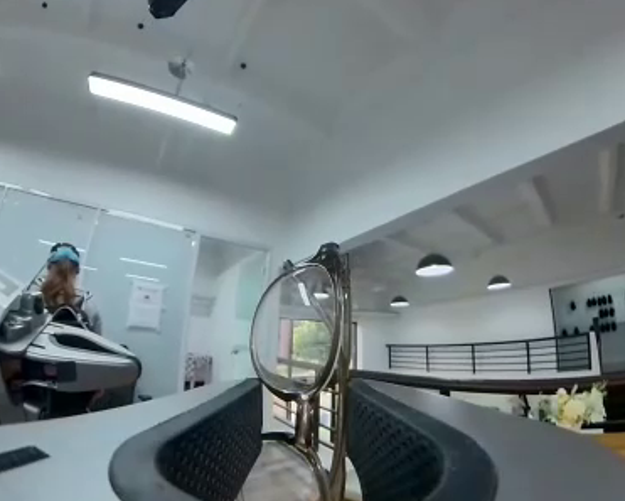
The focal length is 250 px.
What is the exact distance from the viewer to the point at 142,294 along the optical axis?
2413 mm

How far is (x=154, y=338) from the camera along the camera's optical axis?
2.367m

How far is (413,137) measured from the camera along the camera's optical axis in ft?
6.727

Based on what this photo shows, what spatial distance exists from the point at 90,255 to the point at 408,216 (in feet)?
10.238

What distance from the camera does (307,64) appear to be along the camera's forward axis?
7.771 ft

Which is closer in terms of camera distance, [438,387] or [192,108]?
[438,387]

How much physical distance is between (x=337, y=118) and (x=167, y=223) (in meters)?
2.430

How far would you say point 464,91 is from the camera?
65.75 inches

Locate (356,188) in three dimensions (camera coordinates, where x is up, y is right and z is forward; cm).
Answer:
(64.5, 45.2, 257.4)

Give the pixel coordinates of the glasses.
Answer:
(297,326)

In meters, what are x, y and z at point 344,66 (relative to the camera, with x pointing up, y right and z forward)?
(1.962, 0.342, 2.378)

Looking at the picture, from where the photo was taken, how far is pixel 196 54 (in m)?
2.156

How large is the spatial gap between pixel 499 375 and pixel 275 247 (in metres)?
7.157

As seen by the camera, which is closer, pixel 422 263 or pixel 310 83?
pixel 310 83

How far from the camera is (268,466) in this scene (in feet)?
6.687

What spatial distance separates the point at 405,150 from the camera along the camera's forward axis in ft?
6.906

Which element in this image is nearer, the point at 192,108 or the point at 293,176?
the point at 192,108

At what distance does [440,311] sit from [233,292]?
707.3 cm
